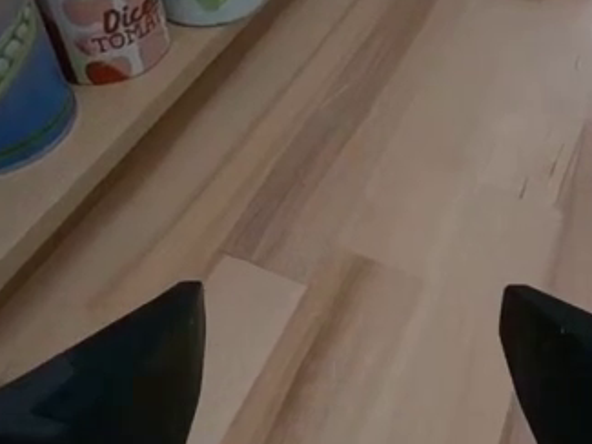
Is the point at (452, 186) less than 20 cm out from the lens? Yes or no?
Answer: no
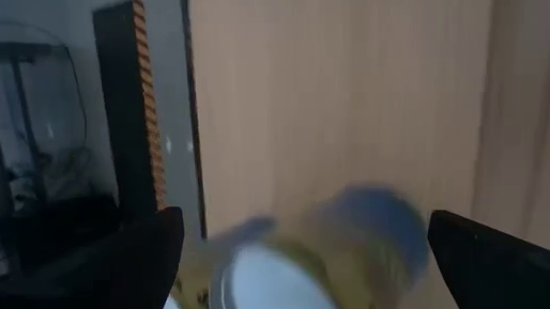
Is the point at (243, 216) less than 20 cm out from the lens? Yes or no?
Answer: no
